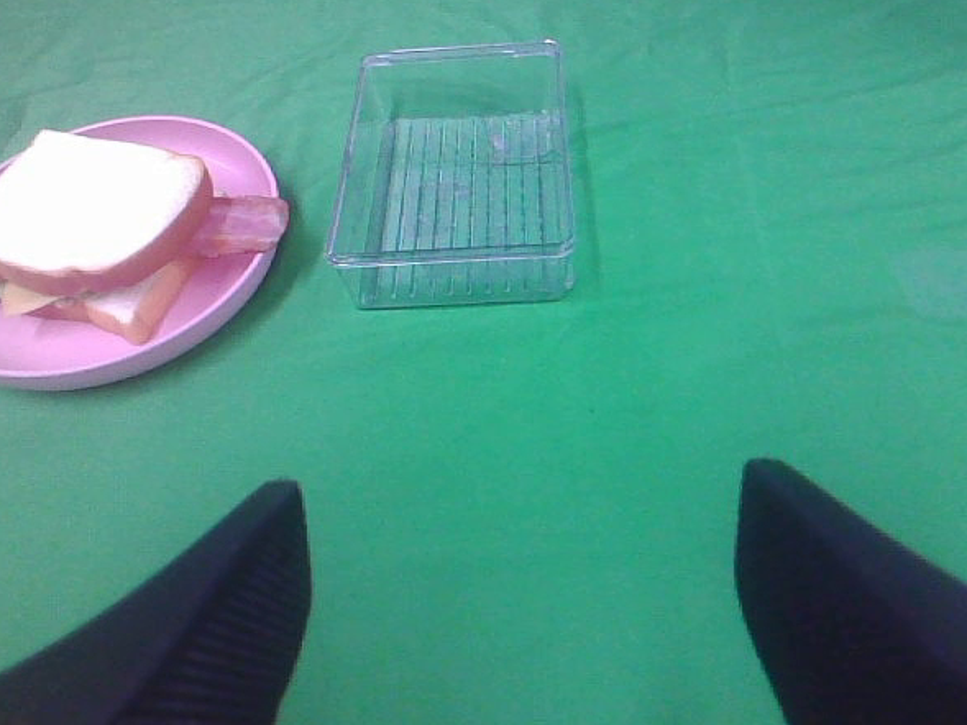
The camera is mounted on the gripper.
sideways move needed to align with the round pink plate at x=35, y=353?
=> left by 25.0cm
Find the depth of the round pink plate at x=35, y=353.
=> 45.0cm
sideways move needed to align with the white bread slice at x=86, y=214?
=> left by 22.2cm
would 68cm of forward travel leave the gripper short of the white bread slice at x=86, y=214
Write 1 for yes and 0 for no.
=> 0
